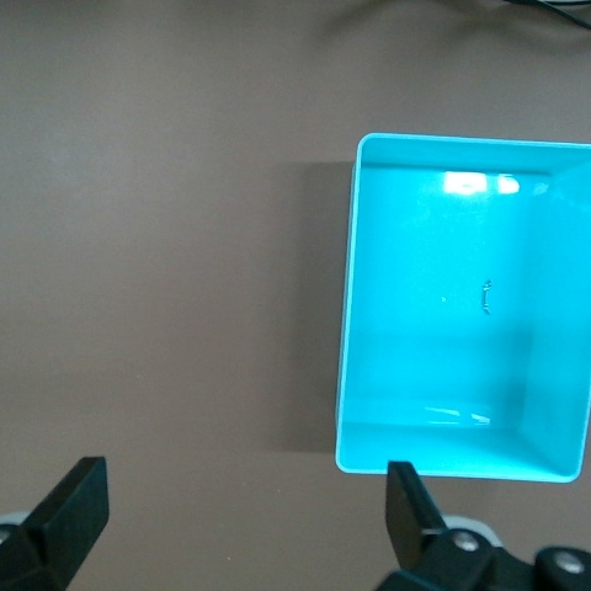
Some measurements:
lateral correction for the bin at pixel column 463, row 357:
Right.
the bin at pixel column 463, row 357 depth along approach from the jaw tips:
0.377 m.
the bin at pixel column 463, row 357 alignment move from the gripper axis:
0.222 m right; 0.054 m down.
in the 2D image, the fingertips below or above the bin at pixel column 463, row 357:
Below.
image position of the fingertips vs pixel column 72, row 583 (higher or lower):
Higher.
